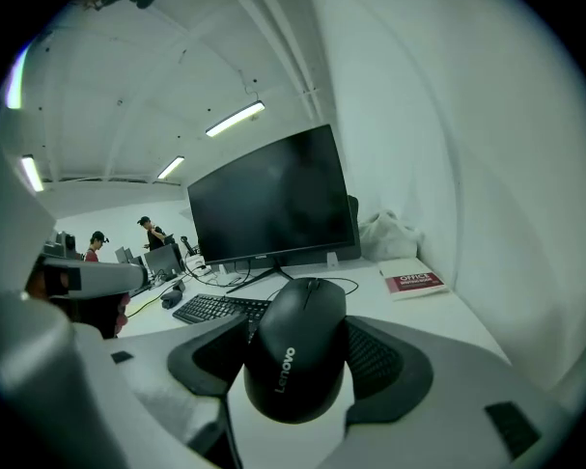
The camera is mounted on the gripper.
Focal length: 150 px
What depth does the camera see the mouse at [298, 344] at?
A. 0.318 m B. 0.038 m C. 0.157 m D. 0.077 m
D. 0.077 m
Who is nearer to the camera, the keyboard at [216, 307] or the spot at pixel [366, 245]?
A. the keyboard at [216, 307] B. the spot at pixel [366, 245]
A. the keyboard at [216, 307]
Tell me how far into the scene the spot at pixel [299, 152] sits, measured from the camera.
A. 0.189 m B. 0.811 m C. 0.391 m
C. 0.391 m
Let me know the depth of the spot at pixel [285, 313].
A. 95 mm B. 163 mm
A. 95 mm
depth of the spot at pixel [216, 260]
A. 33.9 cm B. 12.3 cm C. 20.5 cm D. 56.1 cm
D. 56.1 cm
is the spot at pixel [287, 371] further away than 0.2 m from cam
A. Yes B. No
B. No
